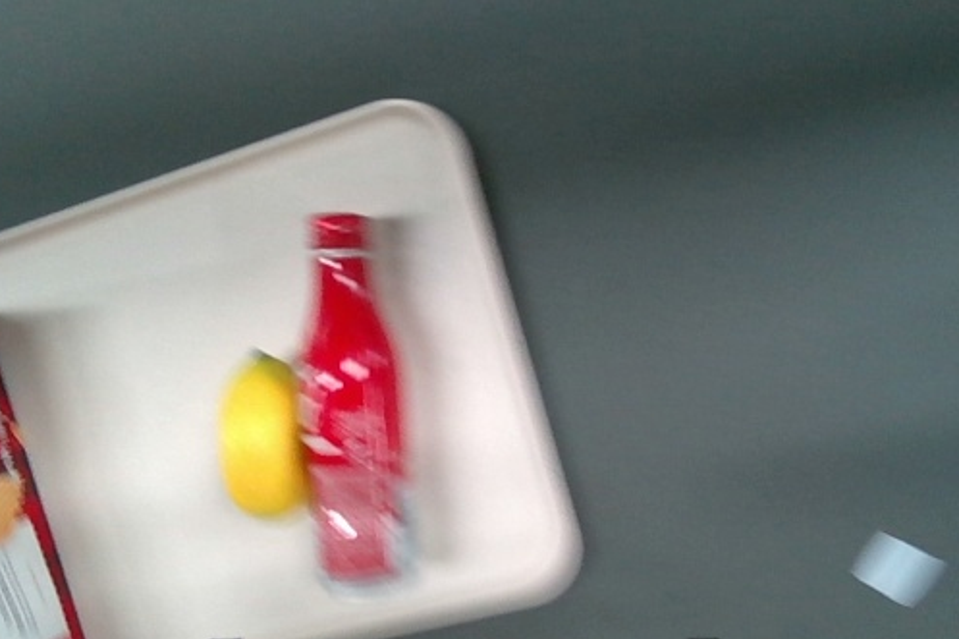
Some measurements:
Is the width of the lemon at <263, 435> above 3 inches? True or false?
false

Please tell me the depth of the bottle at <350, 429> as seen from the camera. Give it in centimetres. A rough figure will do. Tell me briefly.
Along the camera's viewing axis, the bottle at <350, 429> is 36 centimetres out.

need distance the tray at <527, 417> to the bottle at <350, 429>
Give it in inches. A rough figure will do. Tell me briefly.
Between the tray at <527, 417> and the bottle at <350, 429>, the distance is 4 inches.

